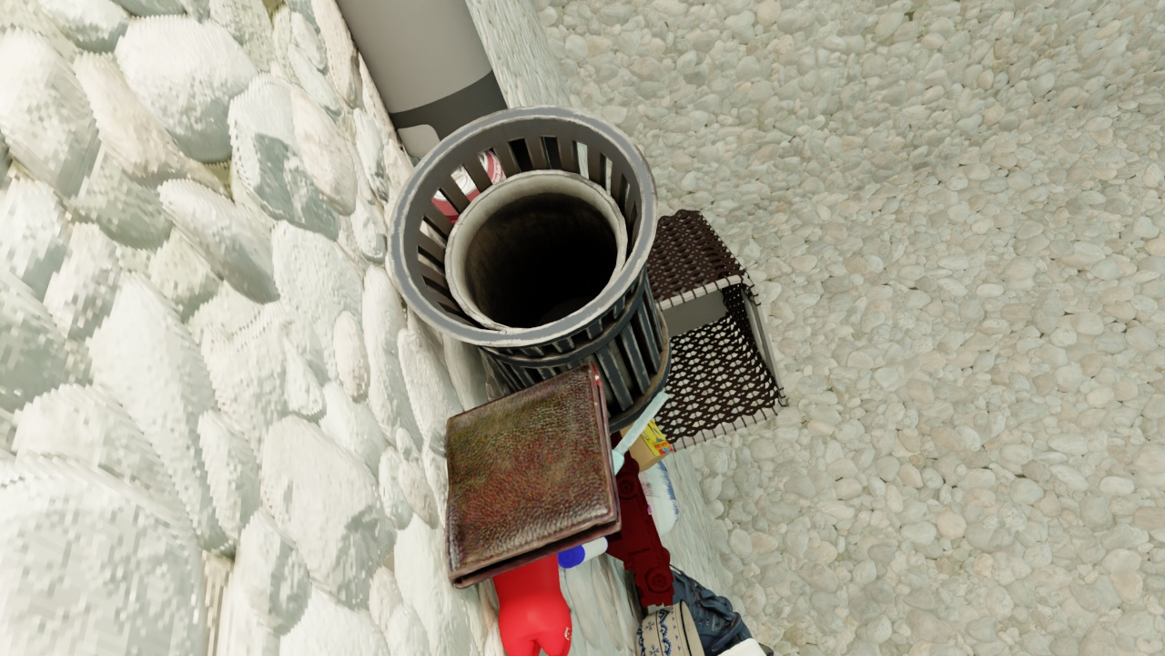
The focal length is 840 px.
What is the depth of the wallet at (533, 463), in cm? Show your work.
Opposite edges: (594, 365), (457, 587)
Actual size ≈ 14.6 cm
Size in pixels = √((594 − 457)² + (587 − 365)²) = 261 px
Distance from the camera = focal length × actual size ÷ size in pixels = 840 × 14.6 ÷ 261 = 47.0 cm
